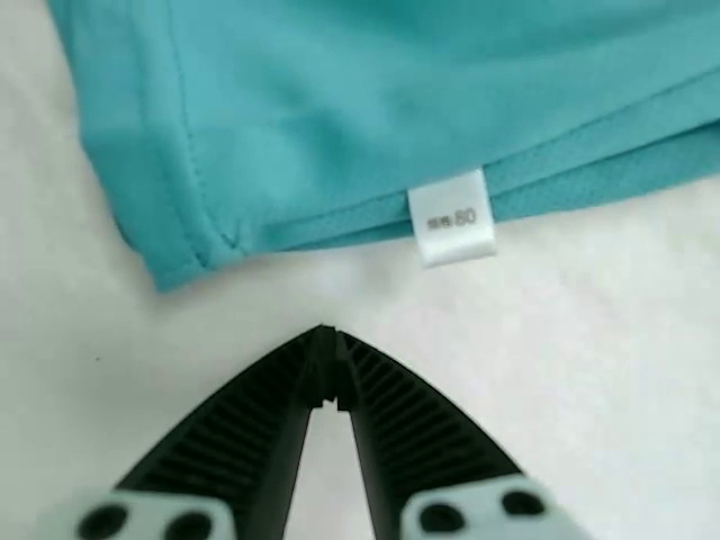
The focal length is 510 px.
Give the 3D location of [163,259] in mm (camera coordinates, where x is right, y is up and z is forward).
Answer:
(-43, 2, 113)

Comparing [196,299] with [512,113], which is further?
[196,299]

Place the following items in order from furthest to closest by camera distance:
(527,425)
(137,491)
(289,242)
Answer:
(527,425) → (289,242) → (137,491)

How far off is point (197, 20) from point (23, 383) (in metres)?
0.103

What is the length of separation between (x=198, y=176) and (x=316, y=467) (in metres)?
0.081

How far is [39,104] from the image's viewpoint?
0.115 metres

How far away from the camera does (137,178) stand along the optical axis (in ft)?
0.328

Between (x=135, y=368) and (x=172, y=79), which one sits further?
(x=135, y=368)

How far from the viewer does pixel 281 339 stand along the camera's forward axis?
0.126 m

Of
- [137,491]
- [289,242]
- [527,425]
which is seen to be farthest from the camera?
[527,425]

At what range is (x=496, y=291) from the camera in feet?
0.387

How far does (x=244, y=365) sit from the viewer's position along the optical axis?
12.8 cm

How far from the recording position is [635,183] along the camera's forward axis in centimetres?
10.5

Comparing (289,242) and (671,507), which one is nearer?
(289,242)

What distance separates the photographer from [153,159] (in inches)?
3.87

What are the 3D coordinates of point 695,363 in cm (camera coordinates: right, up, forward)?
(7.8, -2.2, 11.9)

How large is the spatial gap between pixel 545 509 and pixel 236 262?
82 mm

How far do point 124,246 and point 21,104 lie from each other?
0.038 meters

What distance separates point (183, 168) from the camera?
3.85 inches

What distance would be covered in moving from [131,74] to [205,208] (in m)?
0.029

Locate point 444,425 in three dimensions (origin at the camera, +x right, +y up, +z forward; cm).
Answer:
(1.5, -2.8, 9.2)

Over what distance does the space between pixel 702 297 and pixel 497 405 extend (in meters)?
0.052

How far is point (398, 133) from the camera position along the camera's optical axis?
9.7 cm
